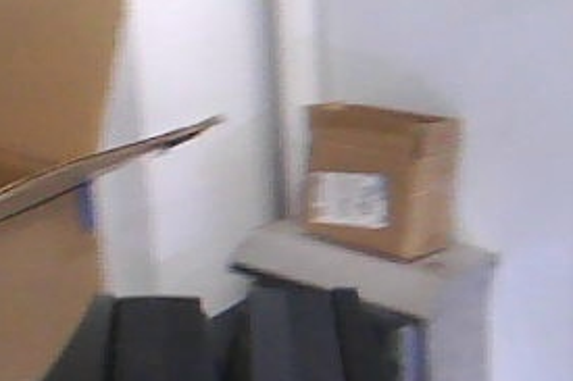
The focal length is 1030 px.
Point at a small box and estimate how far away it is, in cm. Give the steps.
Location: (382, 163)
Endpoints: (375, 253), (385, 110)
Apparent span = √((385 − 375)² + (253 − 110)²) = 143 px
Physical span ≈ 20.4 cm
Depth = focal length × physical span / apparent span = 1030 × 20.4 / 143 = 146.9 cm
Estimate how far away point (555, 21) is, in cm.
133.3
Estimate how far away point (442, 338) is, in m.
1.42
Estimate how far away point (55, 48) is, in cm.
110.4
